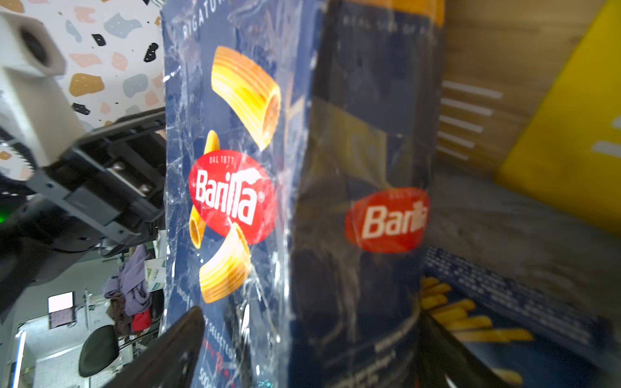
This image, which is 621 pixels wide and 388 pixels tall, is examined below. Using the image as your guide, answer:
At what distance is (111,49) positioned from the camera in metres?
0.428

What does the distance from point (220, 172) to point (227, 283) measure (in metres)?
0.043

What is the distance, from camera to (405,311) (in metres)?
0.066

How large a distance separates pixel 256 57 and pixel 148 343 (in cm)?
181.6

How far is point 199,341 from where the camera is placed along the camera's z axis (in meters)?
0.090

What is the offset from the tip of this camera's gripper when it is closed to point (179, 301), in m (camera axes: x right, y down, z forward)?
(-0.072, 0.009, 0.032)

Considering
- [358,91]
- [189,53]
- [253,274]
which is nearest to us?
[358,91]

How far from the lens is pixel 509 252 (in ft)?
0.305

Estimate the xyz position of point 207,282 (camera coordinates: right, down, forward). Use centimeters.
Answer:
(-4.6, 3.9, 10.1)

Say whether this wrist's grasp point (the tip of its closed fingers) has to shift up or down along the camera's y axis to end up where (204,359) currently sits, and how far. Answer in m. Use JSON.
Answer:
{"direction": "down", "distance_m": 0.023}

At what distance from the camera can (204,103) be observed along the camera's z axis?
0.330 feet

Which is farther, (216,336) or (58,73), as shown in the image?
(58,73)

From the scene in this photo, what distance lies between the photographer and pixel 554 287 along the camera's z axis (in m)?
0.084

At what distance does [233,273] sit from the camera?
0.085 meters

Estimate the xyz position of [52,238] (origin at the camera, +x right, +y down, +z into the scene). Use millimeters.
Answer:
(-197, 33, 169)

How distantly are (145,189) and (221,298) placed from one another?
11.5 centimetres

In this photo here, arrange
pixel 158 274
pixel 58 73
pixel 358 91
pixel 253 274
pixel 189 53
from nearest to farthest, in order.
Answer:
pixel 358 91 → pixel 253 274 → pixel 189 53 → pixel 58 73 → pixel 158 274

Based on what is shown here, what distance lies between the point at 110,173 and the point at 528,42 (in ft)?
0.721

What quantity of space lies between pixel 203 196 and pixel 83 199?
0.105m

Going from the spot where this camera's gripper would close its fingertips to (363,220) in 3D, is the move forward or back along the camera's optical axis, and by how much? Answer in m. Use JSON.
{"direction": "back", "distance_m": 0.037}

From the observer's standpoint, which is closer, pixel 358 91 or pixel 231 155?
pixel 358 91

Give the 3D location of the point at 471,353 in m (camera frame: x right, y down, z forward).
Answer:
(0.051, 0.046, 0.066)

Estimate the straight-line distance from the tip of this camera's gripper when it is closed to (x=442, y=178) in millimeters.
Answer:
92

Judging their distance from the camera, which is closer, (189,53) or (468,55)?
(468,55)

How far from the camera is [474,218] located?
0.331 ft

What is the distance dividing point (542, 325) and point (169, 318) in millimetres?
179

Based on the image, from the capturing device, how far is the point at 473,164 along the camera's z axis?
8.4 centimetres
